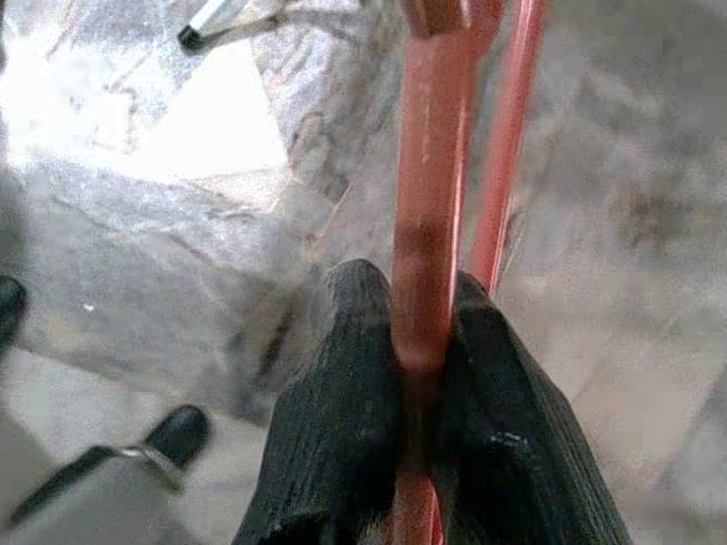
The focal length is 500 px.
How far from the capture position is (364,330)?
0.07 meters

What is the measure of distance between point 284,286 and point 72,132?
37.8 cm

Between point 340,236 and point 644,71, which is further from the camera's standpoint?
point 644,71

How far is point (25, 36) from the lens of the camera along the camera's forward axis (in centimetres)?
74.0

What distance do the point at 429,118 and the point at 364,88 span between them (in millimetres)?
844

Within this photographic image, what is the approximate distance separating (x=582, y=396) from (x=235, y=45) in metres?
0.82

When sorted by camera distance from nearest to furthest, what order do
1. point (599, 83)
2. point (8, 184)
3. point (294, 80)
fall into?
point (8, 184)
point (294, 80)
point (599, 83)

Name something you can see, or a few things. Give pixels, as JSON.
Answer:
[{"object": "red hanger", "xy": [430, 213]}]

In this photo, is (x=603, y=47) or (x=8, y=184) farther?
(x=603, y=47)

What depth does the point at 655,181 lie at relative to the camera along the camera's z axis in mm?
982

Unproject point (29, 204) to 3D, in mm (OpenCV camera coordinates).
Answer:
(-461, -94, 696)

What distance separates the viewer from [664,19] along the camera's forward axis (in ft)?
3.55

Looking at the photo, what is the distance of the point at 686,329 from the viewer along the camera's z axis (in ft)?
3.06

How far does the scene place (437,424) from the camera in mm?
66

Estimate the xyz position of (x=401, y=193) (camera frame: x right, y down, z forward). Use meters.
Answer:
(0.005, -0.010, 0.064)

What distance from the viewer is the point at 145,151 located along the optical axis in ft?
2.45

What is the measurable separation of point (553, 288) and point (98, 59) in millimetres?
818

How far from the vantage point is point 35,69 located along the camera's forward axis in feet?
2.41
